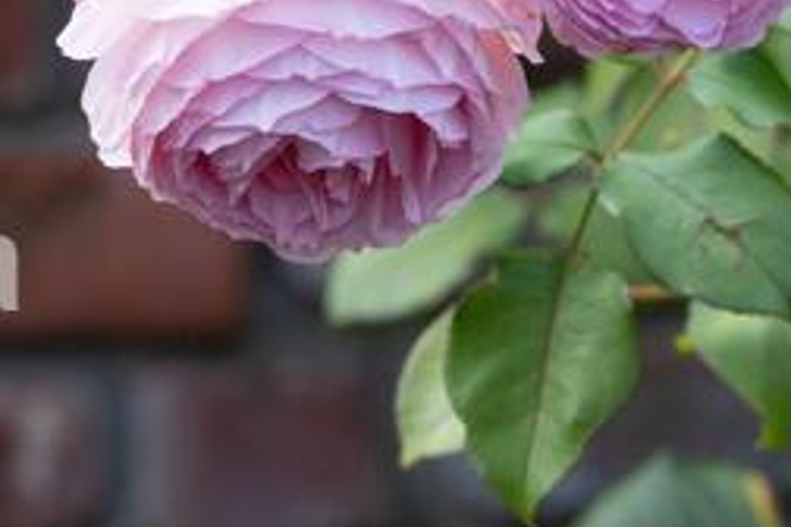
Q: check: width of the green leaf at pixel (538, 368) < 7 cm?
[A] Yes [B] No
A: A
